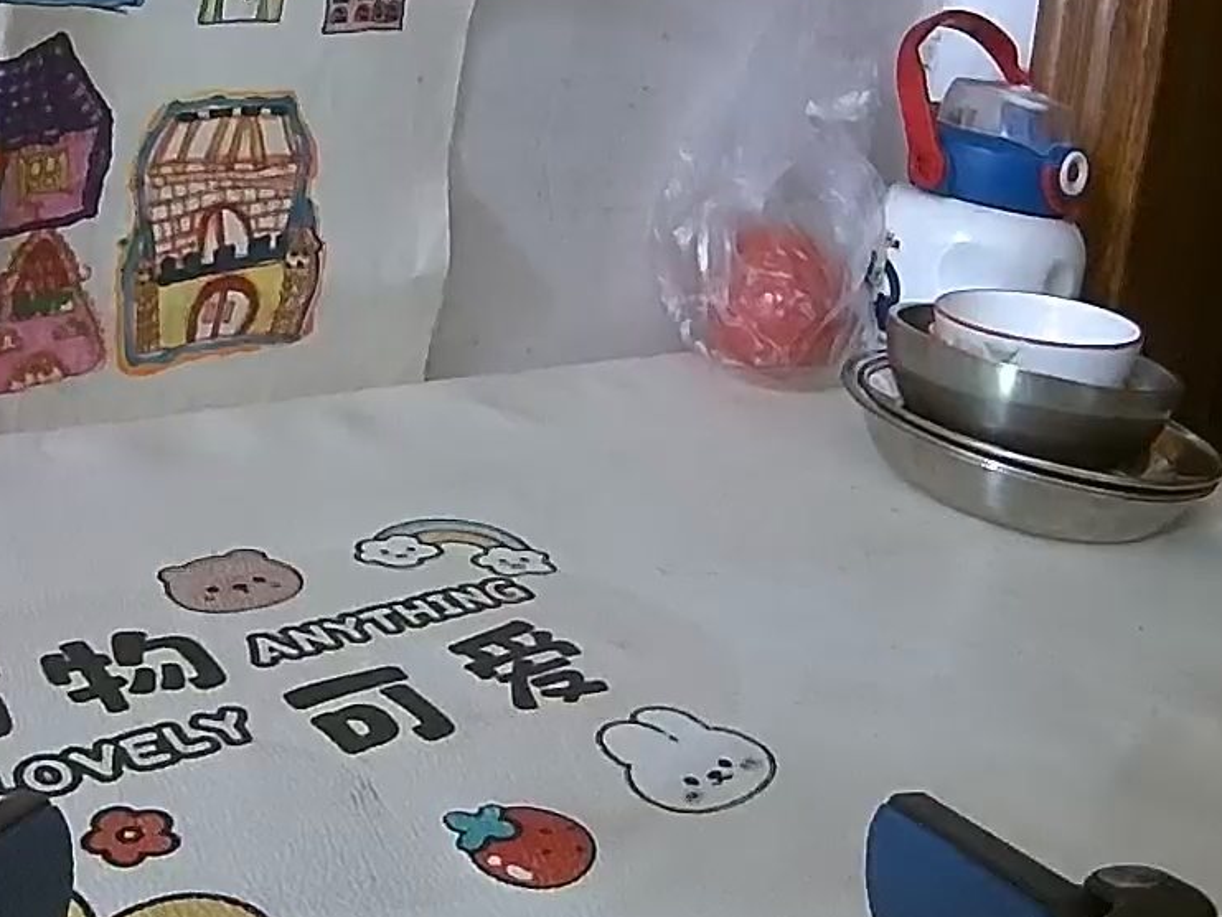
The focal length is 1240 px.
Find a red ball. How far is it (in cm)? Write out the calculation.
Location: (780, 297)
Edges: (715, 290), (841, 305)
Span in the image = √((841 - 715)² + (305 - 290)²) = 127 px
Real span ≈ 6.0 cm
Distance from the camera = focal length · real span / span in the image = 1240 · 6.0 / 127 = 58.6 cm
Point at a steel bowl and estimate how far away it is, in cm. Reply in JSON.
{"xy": [1046, 418], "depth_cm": 42.2}
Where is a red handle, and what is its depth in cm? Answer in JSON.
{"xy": [927, 164], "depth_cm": 54.4}
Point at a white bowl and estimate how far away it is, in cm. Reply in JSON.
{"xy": [1100, 350], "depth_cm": 41.8}
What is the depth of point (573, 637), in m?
0.331
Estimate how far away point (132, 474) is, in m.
0.398
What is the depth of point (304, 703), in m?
0.288
